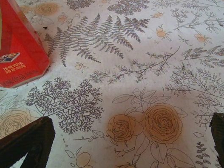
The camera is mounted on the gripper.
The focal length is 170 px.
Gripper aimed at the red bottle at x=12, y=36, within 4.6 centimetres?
no
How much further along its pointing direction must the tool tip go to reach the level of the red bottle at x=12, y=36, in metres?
0.066 metres forward.
